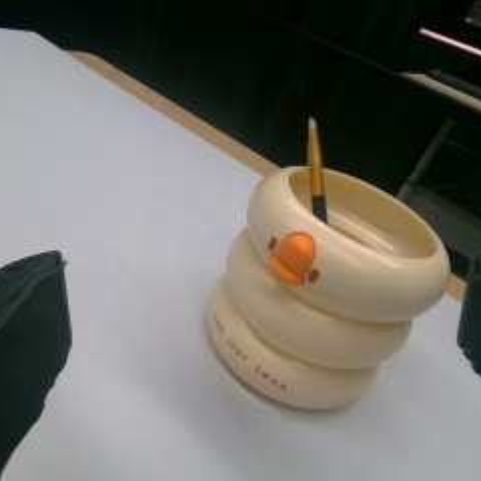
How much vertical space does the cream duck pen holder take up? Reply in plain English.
Its top is 101 millimetres up.
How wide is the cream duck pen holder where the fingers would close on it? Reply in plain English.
About 95 millimetres.
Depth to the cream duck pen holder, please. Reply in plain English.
Its depth is about 193 millimetres.
